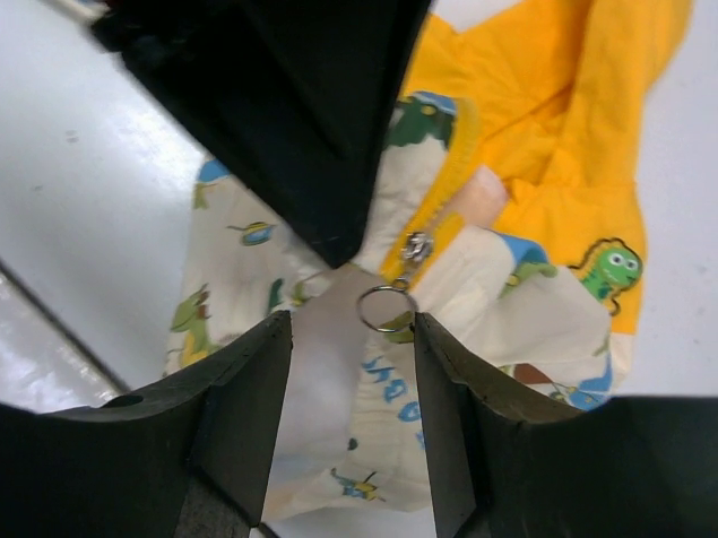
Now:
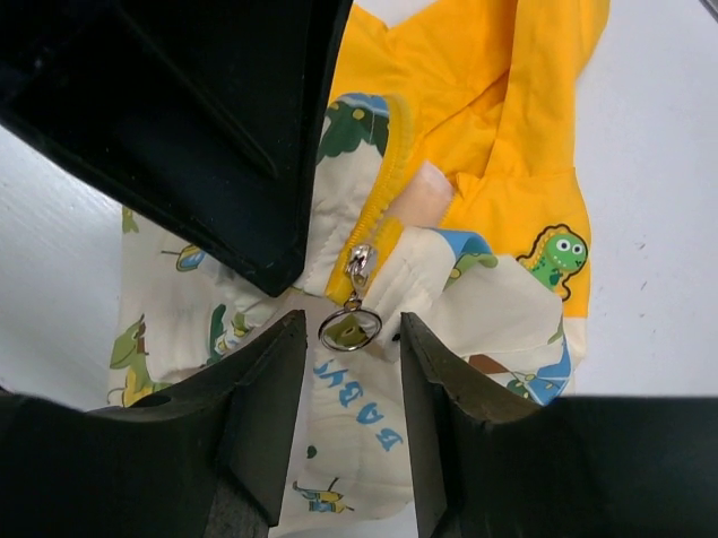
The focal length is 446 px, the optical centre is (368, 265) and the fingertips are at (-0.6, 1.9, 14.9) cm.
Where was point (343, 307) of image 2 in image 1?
[391, 286]
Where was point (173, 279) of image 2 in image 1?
[236, 253]
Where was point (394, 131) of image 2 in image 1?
[460, 129]
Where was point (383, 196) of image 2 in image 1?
[445, 188]
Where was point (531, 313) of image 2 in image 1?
[579, 325]
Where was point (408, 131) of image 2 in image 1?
[473, 131]
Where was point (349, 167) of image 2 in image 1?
[415, 158]
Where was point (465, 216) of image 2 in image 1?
[517, 221]
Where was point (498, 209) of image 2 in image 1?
[551, 217]
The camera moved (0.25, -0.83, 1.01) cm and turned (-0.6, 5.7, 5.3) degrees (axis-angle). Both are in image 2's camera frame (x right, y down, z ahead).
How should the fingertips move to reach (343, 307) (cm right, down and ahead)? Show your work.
Match in image 1: (391, 286)
Lens distortion: small
Corrected for the turn = (391, 286) rotated by (0.6, -5.7, -5.3) degrees = (348, 281)
Disparity in y = 281 - 307 = -26 px
Pixels from centre = 281 - 265 = 16 px
Depth = (focal length * move down - pixels from centre * move ahead) / disparity = (446 * (-0.83) - 16 * 1.01) / (-26) = (-370.18 - 16.16) / (-26) = -386.34 / (-26) = 14.9 cm
Right of the camera = (x - centre x) * depth / focal length = (343 - 368) * 14.9 / 446 = -0.8 cm
Down from the camera = (y - centre y) * depth / focal length = (307 - 265) * 14.9 / 446 = 1.4 cm
Offset = (right, down, depth) - fingertips = (-0.8, 1.4, 14.9) - (-0.6, 1.9, 14.9) = (-0.2, -0.5, 0.0) cm
Is that point where the fingertips would close? yes
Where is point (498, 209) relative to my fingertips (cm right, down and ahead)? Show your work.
Match in image 1: (551, 217)
Lens distortion: small
Corrected for the turn = (551, 217) rotated by (0.6, -5.7, -5.3) degrees = (496, 200)
Disparity in y = 200 - 209 = -9 px, too small to triangulate
Estimated depth ≈ 33.6 cm
Right of the camera = (x - centre x) * depth / focal length = (498 - 368) * 33.6 / 446 = 9.8 cm
Down from the camera = (y - centre y) * depth / focal length = (209 - 265) * 33.6 / 446 = -4.2 cm
Offset = (right, down, depth) - fingertips = (9.8, -4.2, 33.6) - (-0.6, 1.9, 14.9) = (10.4, -6.1, 18.7) cm
Is that point where the fingertips would close? no
